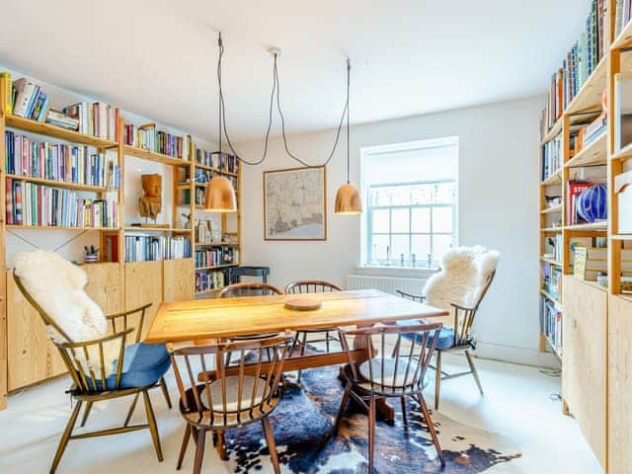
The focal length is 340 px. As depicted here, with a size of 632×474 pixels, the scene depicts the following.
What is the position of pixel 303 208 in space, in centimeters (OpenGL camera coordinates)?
(-16, 36, -433)

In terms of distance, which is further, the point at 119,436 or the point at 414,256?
the point at 414,256

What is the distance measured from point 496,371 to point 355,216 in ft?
6.86

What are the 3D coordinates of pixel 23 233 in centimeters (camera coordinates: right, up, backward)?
(-239, 3, -276)

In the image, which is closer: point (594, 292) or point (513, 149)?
point (594, 292)

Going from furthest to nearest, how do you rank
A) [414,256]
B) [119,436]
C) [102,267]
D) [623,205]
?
[414,256]
[102,267]
[119,436]
[623,205]

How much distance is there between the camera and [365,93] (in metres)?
3.10

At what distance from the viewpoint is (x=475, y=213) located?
11.4 feet

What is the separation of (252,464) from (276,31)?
2.54 m

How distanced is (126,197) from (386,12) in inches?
120

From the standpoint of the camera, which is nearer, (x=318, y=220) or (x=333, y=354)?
(x=333, y=354)

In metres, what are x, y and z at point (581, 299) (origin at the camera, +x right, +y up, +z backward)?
(1.46, -0.35, -1.86)

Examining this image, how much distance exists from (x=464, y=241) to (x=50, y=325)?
3450 mm

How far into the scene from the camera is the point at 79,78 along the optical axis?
2766mm

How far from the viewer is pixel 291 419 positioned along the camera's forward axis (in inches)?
87.6

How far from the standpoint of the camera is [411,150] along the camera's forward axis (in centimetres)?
387

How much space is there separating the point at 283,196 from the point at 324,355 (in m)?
2.57

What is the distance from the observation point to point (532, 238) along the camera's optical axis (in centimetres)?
323

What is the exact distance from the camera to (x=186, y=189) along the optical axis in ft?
13.4

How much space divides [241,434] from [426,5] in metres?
2.73

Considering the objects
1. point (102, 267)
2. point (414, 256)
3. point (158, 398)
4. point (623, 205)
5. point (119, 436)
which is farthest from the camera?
point (414, 256)

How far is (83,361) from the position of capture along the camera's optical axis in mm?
1771

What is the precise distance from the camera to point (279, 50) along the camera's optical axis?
7.79 ft
